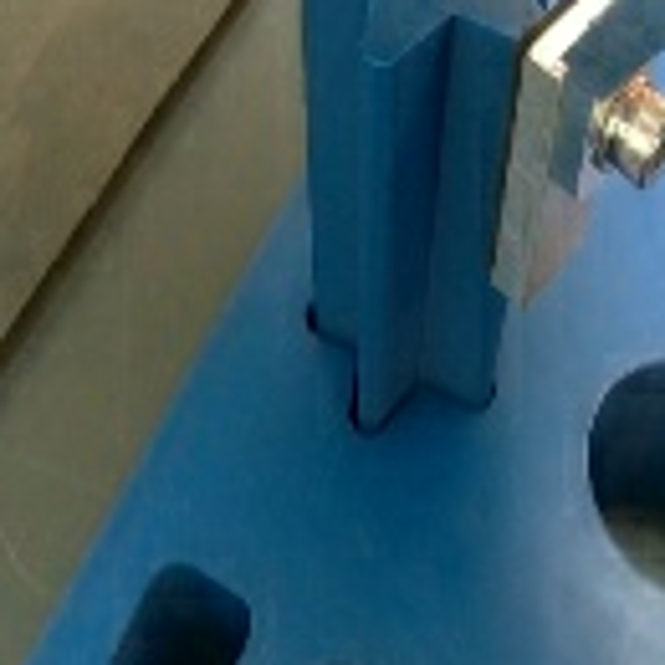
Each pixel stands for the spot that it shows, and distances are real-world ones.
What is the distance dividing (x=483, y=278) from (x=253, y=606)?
6.7 cm

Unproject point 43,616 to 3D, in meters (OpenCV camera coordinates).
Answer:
(-0.077, 0.057, 0.221)

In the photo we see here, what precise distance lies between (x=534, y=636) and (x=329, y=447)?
53 mm

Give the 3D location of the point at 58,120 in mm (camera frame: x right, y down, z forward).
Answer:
(-93, -55, 279)

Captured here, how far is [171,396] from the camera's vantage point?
250 mm

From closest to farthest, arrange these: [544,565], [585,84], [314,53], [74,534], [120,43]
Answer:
[585,84], [314,53], [544,565], [74,534], [120,43]

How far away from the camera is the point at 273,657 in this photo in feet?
0.516

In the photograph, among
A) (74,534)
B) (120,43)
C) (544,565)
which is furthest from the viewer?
(120,43)

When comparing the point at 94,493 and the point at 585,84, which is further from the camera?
the point at 94,493

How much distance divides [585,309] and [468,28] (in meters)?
0.085

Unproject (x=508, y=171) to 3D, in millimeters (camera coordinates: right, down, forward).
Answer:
(28, -19, 125)

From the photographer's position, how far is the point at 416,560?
0.163 meters

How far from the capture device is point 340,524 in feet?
0.553

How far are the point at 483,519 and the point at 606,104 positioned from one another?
0.080m

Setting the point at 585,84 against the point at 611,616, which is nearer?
the point at 585,84

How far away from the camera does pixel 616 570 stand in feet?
0.517

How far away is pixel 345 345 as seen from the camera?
18.7cm

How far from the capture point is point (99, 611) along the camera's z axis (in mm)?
166

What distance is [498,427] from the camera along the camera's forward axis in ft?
0.576

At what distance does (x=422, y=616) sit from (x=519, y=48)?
8.5cm

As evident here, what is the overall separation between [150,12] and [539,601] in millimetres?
229

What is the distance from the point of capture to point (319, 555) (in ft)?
0.545

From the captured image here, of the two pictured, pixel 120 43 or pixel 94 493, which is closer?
pixel 94 493
